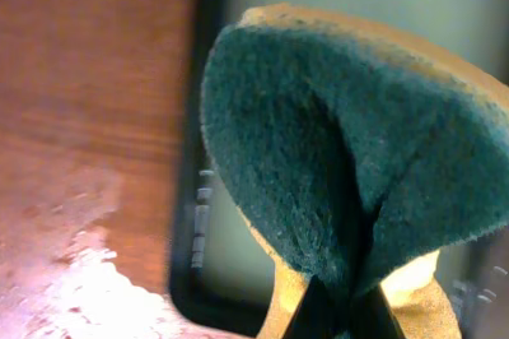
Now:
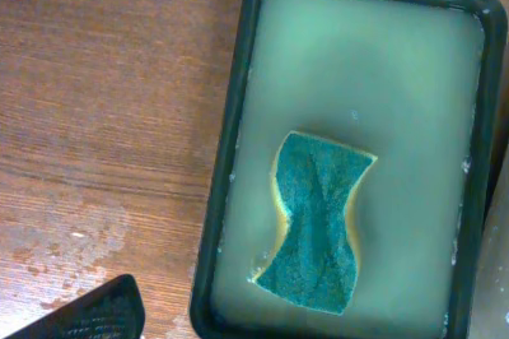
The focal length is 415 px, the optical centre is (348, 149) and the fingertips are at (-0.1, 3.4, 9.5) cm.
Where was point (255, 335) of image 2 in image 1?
[235, 308]
